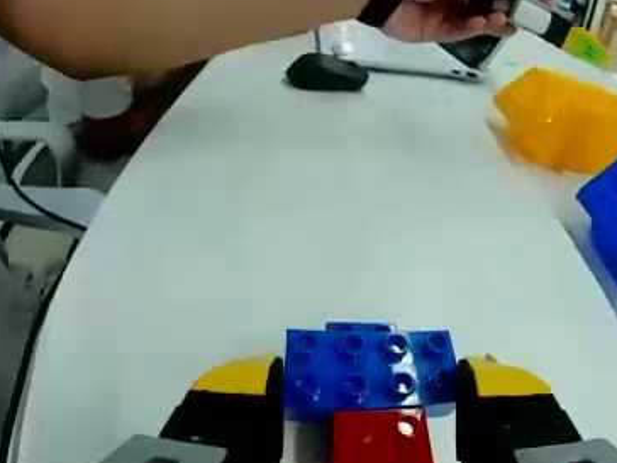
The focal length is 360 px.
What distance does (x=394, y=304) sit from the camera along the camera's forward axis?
188 millimetres

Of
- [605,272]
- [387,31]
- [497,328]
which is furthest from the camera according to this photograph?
[387,31]

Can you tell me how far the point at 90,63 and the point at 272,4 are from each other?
170mm

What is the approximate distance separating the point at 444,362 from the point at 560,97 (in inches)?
12.13

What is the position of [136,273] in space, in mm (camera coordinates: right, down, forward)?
(-103, 27, 195)

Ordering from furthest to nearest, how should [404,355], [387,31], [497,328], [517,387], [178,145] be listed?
[178,145], [387,31], [497,328], [404,355], [517,387]

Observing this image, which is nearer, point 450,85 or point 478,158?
point 478,158

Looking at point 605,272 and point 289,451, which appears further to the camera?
point 605,272

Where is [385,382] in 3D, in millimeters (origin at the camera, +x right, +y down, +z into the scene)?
(24, 52, 113)

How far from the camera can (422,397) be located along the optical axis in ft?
0.35

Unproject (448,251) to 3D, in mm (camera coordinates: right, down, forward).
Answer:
(89, 14, 218)

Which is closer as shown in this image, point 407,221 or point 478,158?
point 407,221

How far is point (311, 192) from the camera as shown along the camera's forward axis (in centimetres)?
25.7

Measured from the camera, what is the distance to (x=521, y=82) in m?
0.33

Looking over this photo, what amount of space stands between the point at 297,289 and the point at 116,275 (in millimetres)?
110

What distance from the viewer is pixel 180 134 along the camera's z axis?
31.0cm

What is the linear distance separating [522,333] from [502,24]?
0.776 ft

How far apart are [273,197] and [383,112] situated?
0.18 meters

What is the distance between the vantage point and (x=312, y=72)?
383 mm

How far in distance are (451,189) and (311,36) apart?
1.584 ft

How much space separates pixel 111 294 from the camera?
0.18 m

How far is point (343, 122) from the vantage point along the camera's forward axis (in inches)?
13.33

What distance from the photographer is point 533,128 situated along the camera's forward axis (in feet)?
0.95
